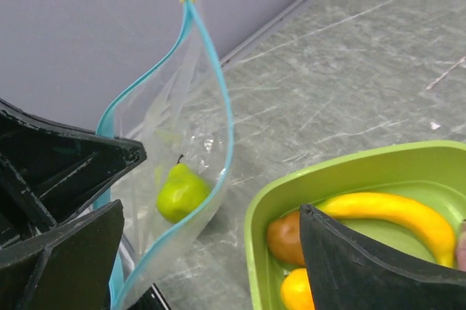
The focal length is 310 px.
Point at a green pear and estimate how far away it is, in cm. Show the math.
Pixel: (187, 189)
Endpoints: (157, 209), (197, 174)
Size in the image = √((197 - 157)² + (209 - 174)²) = 53 px
Actual size ≈ 6.7 cm
Distance from the camera = focal length · actual size / size in the image = 310 · 6.7 / 53 = 39.2 cm
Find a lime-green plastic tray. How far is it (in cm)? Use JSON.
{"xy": [442, 172], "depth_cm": 36.1}
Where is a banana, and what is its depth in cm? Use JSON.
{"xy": [389, 207], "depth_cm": 35.9}
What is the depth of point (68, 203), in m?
0.204
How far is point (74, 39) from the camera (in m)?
0.448
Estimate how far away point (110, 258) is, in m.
0.134
